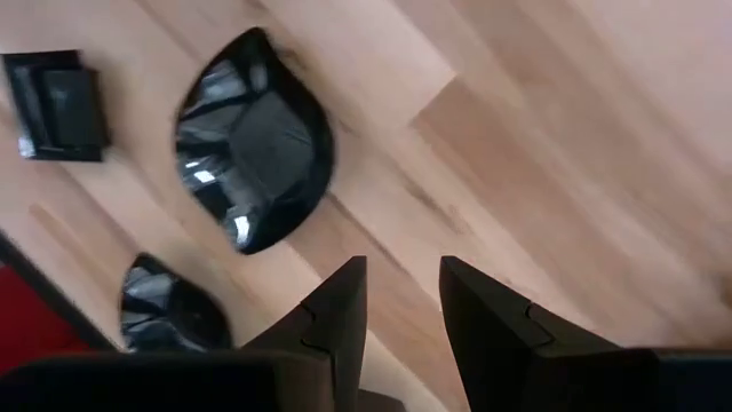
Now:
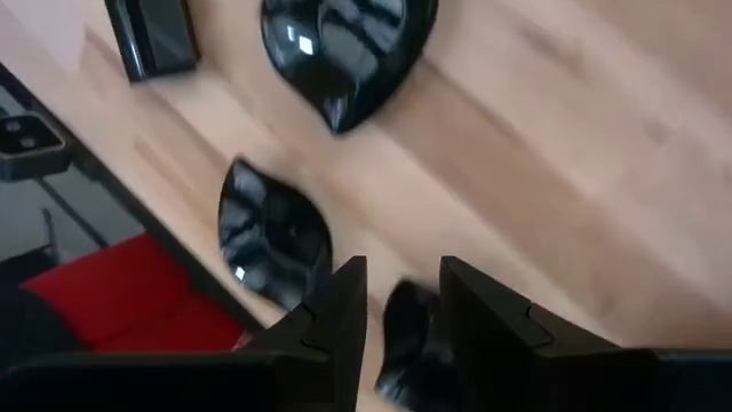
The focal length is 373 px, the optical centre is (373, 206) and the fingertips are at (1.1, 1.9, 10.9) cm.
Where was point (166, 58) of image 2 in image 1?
[71, 138]
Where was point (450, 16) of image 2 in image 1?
[351, 163]
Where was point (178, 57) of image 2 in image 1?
[87, 142]
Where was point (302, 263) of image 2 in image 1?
[202, 347]
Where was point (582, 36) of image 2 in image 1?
[456, 204]
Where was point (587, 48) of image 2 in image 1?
[460, 214]
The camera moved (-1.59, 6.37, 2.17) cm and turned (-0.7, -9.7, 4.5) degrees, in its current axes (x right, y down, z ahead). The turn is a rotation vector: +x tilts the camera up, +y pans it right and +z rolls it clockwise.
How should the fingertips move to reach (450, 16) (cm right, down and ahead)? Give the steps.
In image 1: (351, 163)
Lens distortion: small
With the camera's turn undone = (351, 163) rotated by (0.7, 9.7, -4.5) degrees = (411, 158)
Disparity in y = 158 - 16 = 142 px
Pixels from centre = 158 - 206 = -48 px
Depth = (focal length * move down - pixels from centre * move ahead) / disparity = (373 * 6.37 - (-48) * 2.17) / 142 = (2376.01 - (-104.16)) / 142 = 2480.17 / 142 = 17.5 cm
Right of the camera = (x - centre x) * depth / focal length = (450 - 373) * 17.5 / 373 = 3.6 cm
Down from the camera = (y - centre y) * depth / focal length = (16 - 206) * 17.5 / 373 = -8.9 cm
Offset = (right, down, depth) - fingertips = (3.6, -8.9, 17.5) - (1.1, 1.9, 10.9) = (2.5, -10.8, 6.6) cm
Between the fingers? no
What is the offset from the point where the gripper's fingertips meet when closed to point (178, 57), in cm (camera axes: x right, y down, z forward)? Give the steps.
In image 1: (87, 142)
Lens distortion: small
With the camera's turn undone = (87, 142) rotated by (0.7, 9.7, -4.5) degrees = (172, 162)
Disparity in y = 162 - 57 = 105 px
Pixels from centre = 162 - 206 = -44 px
Depth = (focal length * move down - pixels from centre * move ahead) / disparity = (373 * 6.37 - (-44) * 2.17) / 105 = (2376.01 - (-95.48)) / 105 = 2471.49 / 105 = 23.5 cm
Right of the camera ≈ -12.4 cm
Down from the camera ≈ -9.5 cm
Offset = (right, down, depth) - fingertips = (-12.4, -9.5, 23.5) - (1.1, 1.9, 10.9) = (-13.5, -11.4, 12.6) cm
Between the fingers? no
